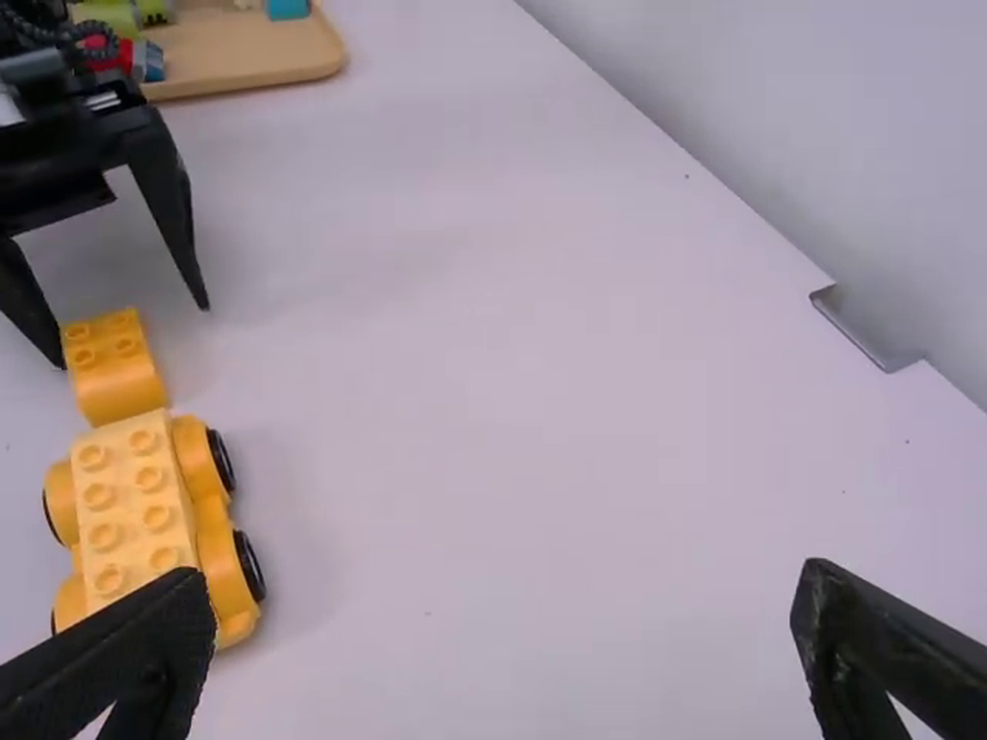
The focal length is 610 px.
Does the TCP fall short of the block @ [111, 366] after 34 cm along its heading? Nope
How much do the fingers need to go left or right to get in line with the block @ [111, 366]? Left: 16.6 cm
